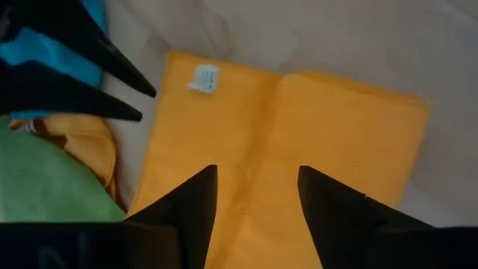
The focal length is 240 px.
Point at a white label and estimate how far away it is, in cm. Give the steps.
Location: (206, 74)
Endpoints: (200, 90), (209, 65)
Size in pixels = √((209 - 200)² + (90 - 65)²) = 27 px
Physical size ≈ 2.2 cm
Depth = focal length × physical size / size in pixels = 240 × 2.2 / 27 = 19.6 cm
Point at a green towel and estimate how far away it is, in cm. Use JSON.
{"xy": [52, 190], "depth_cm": 22.4}
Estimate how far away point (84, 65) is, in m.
0.23
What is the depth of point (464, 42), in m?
0.14
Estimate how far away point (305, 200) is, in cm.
9.7
